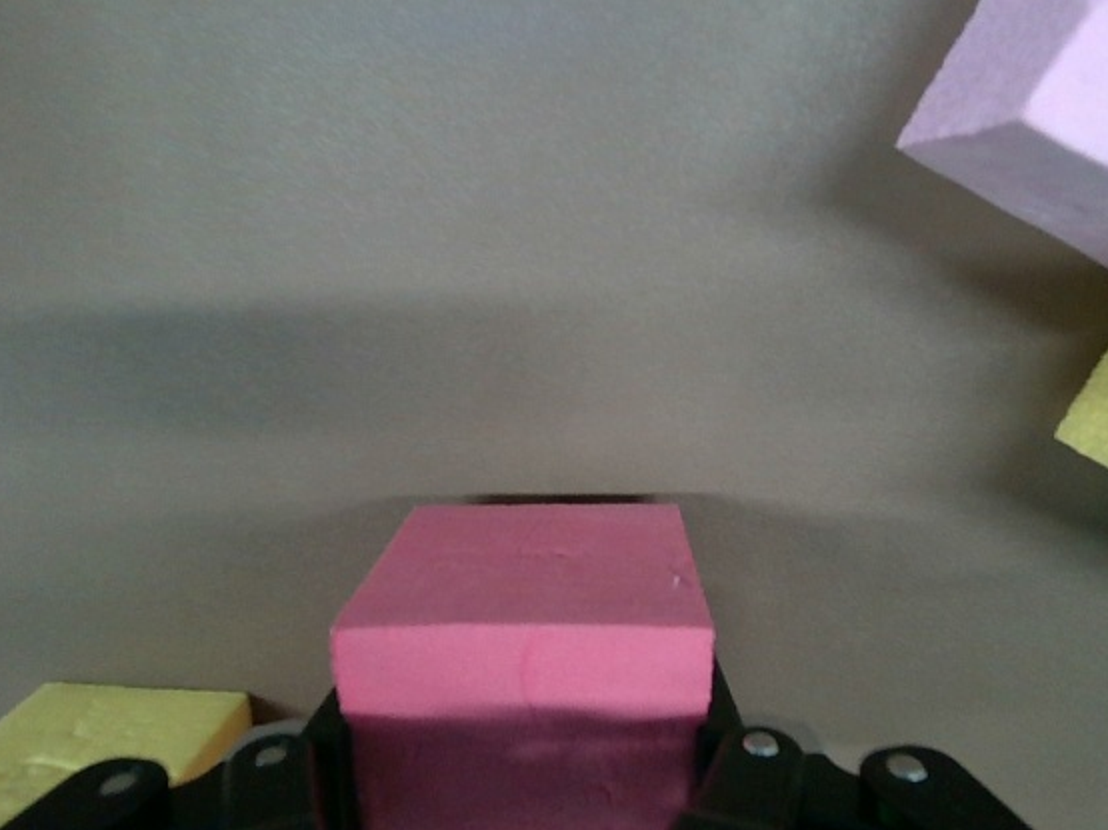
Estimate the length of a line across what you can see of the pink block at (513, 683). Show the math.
Actual span ≈ 5.6 cm
Endpoints: (337, 683), (711, 683)
Span in the image = 711 − 337 = 374 px
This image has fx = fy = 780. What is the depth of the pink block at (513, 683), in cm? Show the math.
Distance = focal length × actual span ÷ span in the image = 780 × 5.6 ÷ 374 = 11.7 cm
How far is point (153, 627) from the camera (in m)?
0.206
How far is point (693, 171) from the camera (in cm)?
16.8
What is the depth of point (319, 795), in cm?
10.5
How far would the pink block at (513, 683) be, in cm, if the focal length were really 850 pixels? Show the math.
Distance = focal length × actual span ÷ span in the image = 850 × 5.6 ÷ 374 = 12.7 cm
